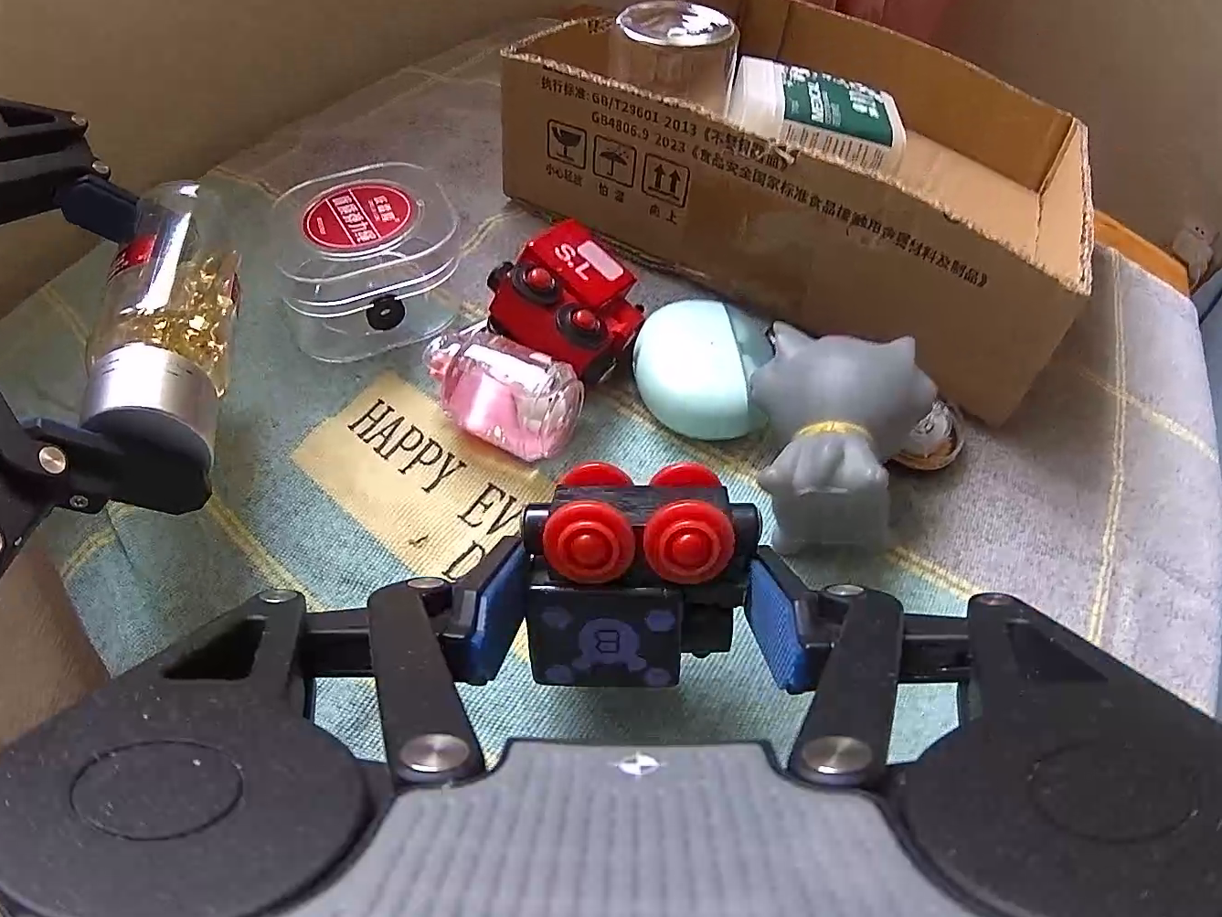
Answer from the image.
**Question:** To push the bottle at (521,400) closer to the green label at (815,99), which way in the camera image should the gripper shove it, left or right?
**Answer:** Right

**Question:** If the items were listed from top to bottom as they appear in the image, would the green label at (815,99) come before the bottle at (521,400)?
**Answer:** Yes

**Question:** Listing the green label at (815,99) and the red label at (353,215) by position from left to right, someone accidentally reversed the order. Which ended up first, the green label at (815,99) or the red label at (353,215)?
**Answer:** The green label

